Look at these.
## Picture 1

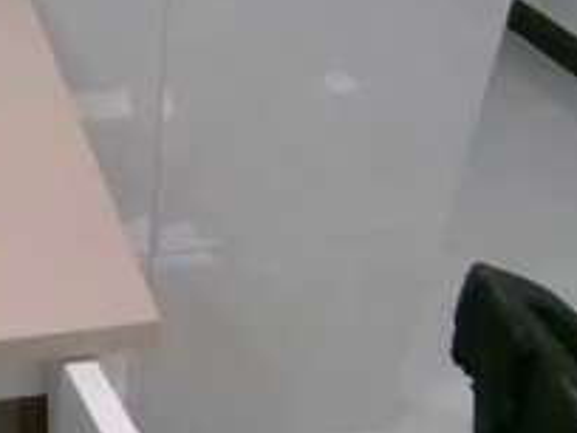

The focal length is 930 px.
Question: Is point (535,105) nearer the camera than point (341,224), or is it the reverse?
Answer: Point (341,224).

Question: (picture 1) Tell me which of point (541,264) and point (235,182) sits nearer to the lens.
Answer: Point (235,182).

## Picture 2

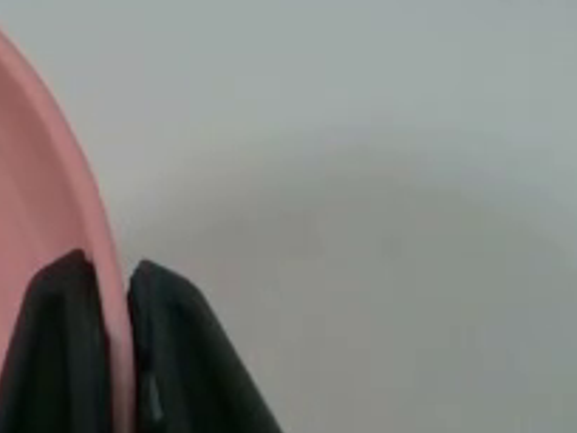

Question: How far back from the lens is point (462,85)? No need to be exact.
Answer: 25 centimeters.

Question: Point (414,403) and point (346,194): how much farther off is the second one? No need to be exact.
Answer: 4 centimeters.

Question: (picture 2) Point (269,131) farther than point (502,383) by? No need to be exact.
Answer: 6 centimeters.

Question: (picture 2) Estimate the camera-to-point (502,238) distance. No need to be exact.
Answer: 22 centimeters.

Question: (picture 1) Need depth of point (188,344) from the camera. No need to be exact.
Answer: 132 centimeters.

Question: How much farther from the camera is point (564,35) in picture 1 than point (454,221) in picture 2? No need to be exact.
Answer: 210 centimeters.

